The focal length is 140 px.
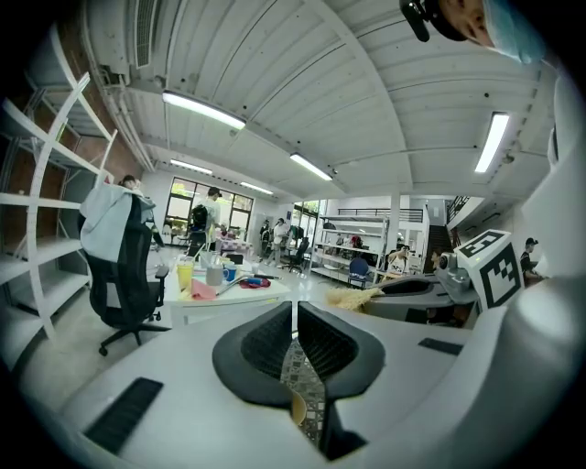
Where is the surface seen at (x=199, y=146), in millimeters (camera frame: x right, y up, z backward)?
(-2336, 2176, -2690)

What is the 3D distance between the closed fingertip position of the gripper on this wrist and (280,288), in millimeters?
707

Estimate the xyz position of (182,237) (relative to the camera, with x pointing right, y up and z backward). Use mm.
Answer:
(-3987, -150, -4194)

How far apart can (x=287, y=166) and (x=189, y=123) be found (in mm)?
2445

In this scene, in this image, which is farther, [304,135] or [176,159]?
[176,159]

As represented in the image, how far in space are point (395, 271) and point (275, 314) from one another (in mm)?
2858

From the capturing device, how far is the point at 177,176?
3712 mm

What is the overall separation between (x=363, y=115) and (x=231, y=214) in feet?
15.37

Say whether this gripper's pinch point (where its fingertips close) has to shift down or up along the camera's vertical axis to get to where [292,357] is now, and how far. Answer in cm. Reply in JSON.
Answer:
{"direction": "down", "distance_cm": 39.1}

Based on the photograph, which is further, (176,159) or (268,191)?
(268,191)

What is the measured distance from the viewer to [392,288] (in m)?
0.16

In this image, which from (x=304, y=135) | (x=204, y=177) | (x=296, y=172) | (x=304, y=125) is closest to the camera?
(x=304, y=125)

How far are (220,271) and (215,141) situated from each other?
3.29 meters

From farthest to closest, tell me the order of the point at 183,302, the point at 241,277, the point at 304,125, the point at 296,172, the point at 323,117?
the point at 296,172 → the point at 304,125 → the point at 323,117 → the point at 241,277 → the point at 183,302

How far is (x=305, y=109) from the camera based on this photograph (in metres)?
1.61

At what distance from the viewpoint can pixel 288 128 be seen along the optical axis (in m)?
2.07

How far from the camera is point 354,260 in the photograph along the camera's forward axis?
9.626 ft

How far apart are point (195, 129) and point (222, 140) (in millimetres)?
641

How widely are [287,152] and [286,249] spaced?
2720 mm

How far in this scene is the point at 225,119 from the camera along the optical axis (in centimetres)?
146.8

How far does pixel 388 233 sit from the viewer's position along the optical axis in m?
3.10

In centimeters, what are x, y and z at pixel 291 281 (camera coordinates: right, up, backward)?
(-4.2, -117.6, -325.5)

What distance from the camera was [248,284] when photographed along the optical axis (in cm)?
69.3

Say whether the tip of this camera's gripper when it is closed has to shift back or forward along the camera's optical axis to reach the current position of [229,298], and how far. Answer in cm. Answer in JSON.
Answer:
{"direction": "forward", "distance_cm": 42.6}

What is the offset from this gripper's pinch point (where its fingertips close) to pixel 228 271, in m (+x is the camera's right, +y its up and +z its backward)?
(-0.360, -0.153, -0.584)

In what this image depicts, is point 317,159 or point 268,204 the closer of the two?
point 317,159

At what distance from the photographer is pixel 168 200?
3704 mm
